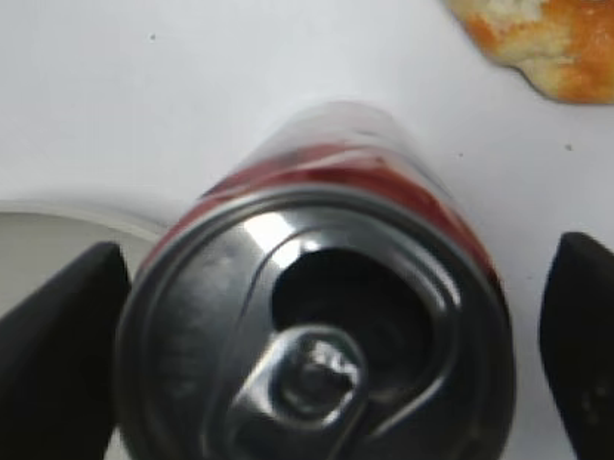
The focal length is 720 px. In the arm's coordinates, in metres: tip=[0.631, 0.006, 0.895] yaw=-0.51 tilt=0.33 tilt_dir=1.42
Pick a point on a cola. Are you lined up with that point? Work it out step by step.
Cola: at (315, 366)
Where the gripper would land: (340, 300)
Error right in the picture ≈ 0.001 m
Error up in the picture ≈ 0.003 m
Picture right, in the arm's axes = (cos(yaw), sin(yaw)) = (cos(-0.51), sin(-0.51)) = (0.873, -0.488)
Picture up, in the arm's axes = (-sin(yaw), cos(yaw)) = (0.488, 0.873)
Move = error right · picture right + error up · picture up = 0.001 · (0.873, -0.488) + 0.003 · (0.488, 0.873) = (0.002, 0.002) m
Target = tip + move = (0.631, 0.006) + (0.002, 0.002) = (0.633, 0.008) m
Distance to move = √(0.002² + 0.002²) = 0.003 m
Lined up (within 0.02 m)? 0.003 < 0.02, so yes
